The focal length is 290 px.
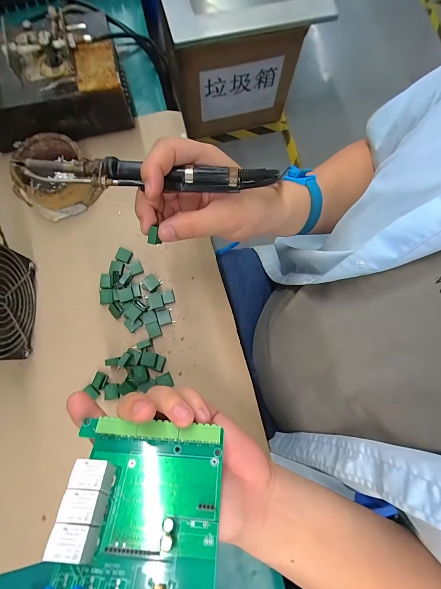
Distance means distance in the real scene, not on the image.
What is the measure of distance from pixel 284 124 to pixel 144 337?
1.271 metres

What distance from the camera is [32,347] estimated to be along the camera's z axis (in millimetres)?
344

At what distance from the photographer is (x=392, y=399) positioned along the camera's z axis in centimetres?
23.1

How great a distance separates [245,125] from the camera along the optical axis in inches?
48.73

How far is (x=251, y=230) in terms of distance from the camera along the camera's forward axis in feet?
0.923

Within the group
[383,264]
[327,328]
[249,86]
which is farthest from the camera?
[249,86]

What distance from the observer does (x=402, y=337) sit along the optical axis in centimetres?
22.6

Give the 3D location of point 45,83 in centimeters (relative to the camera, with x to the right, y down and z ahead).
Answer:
(-19.9, -24.1, 33.5)

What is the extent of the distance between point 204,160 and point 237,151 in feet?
3.987

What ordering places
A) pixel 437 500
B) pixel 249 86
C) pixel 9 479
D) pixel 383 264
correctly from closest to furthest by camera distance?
pixel 437 500, pixel 383 264, pixel 9 479, pixel 249 86

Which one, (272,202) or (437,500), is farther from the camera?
(272,202)

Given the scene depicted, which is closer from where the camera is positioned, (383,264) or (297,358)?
(383,264)

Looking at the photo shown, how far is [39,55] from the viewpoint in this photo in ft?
1.110

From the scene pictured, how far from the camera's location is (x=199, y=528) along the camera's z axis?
187mm

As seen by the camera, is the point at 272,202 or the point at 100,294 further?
the point at 100,294

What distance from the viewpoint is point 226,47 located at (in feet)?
2.967

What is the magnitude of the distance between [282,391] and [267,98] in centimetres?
119.3

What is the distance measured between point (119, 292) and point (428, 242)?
0.305 m

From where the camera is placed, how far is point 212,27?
0.917 meters

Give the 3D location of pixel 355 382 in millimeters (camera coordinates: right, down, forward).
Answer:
(122, 79, 264)

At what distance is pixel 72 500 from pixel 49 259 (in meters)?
0.282

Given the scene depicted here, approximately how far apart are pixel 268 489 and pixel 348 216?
258 mm

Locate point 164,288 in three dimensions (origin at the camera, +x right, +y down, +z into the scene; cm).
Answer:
(-6.9, -0.7, 36.4)
